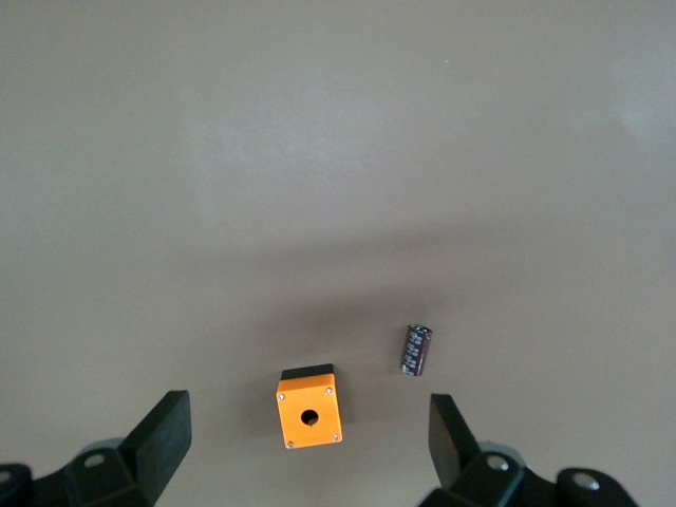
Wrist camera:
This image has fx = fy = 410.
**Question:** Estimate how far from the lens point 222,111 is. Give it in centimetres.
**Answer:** 49.7

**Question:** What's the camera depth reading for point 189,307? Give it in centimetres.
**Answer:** 53.8

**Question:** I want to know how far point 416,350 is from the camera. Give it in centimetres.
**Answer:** 54.0

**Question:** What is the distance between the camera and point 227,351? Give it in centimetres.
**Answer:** 55.1

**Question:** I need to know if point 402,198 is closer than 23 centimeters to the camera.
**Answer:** No

